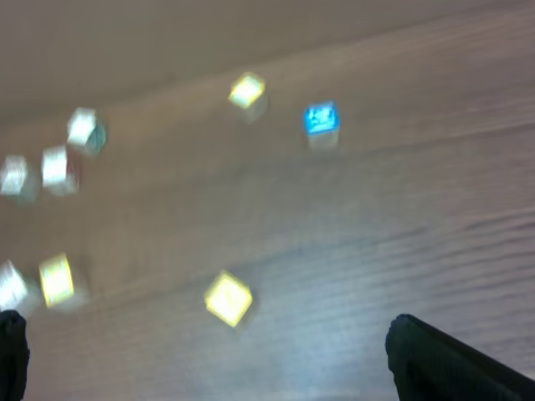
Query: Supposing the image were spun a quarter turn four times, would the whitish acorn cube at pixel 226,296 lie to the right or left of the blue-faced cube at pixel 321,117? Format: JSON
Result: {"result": "left"}
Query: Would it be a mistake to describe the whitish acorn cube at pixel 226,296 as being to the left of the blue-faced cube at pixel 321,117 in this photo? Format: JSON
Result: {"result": "no"}
